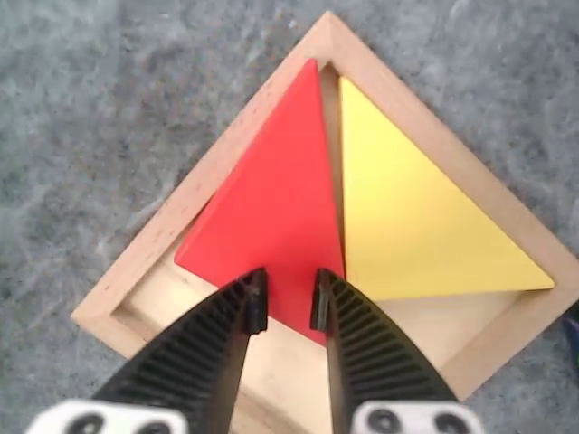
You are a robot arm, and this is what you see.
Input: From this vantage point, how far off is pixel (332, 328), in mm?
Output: 102
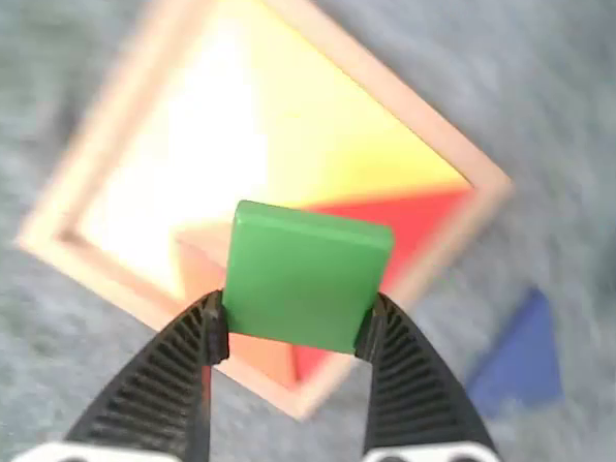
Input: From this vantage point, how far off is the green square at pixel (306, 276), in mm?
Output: 115
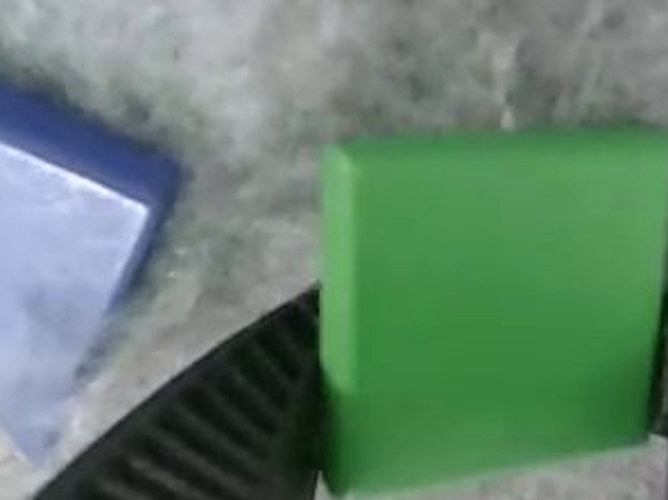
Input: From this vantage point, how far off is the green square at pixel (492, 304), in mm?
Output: 104
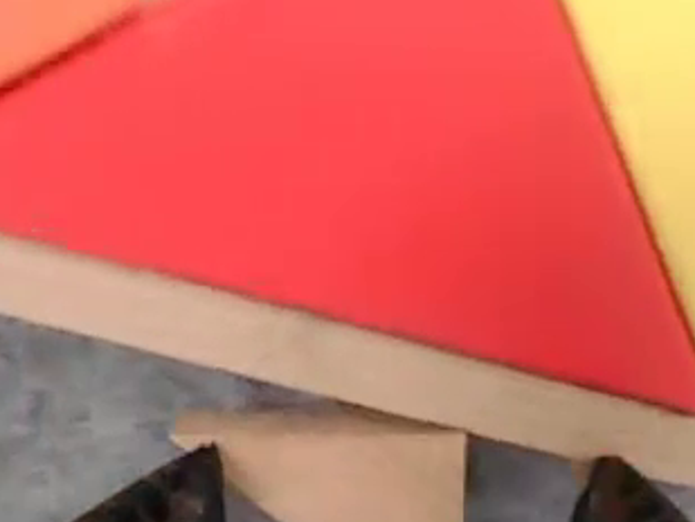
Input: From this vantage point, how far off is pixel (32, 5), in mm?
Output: 91
